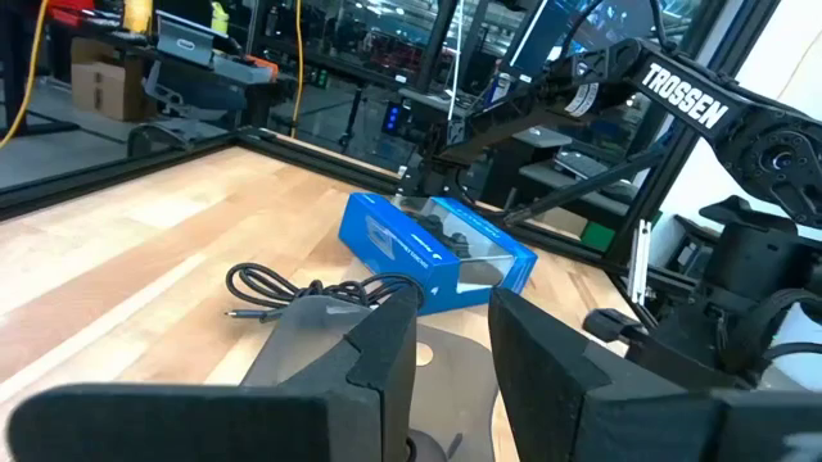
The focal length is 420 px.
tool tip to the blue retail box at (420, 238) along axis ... 34.4 cm
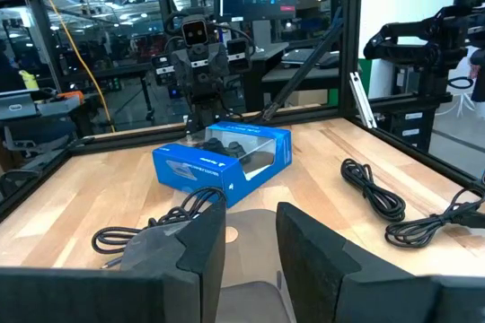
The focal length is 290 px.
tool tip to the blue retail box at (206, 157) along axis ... 34.5 cm
